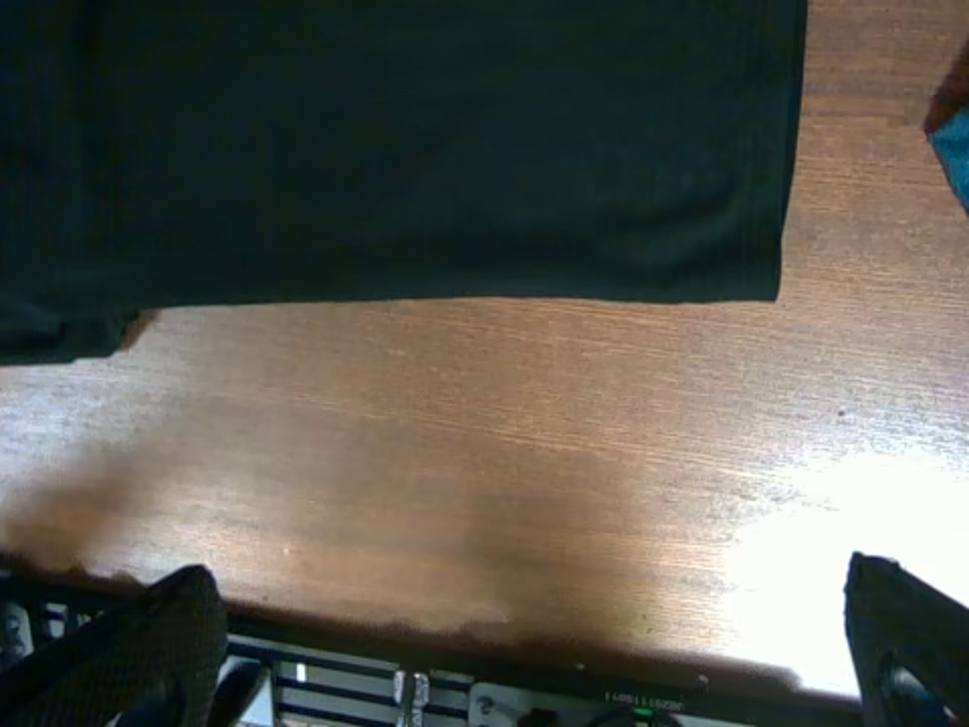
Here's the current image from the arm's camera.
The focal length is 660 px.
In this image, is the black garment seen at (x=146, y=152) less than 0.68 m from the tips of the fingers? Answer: yes
